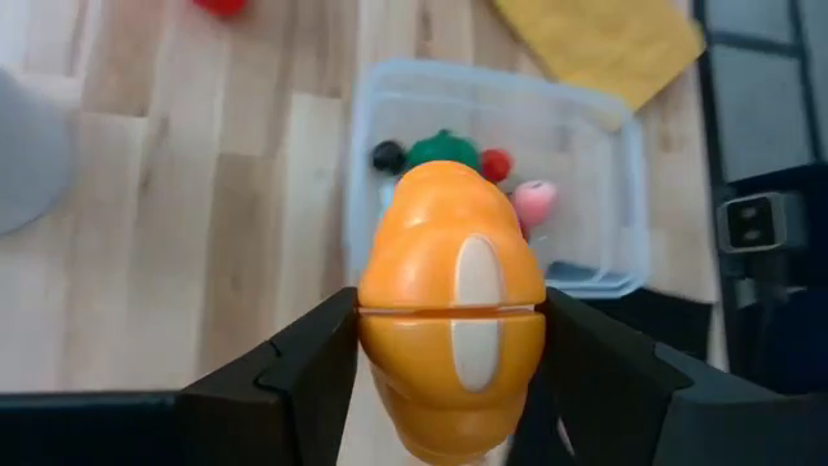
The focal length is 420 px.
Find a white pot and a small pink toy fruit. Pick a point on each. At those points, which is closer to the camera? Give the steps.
White pot: at (35, 146), depth ~ 21.8 cm
Small pink toy fruit: at (533, 196), depth ~ 29.1 cm
Depths: 21.8 < 29.1
Closer to the camera: white pot
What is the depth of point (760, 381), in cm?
34.8
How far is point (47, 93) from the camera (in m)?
0.254
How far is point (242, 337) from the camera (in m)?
0.260
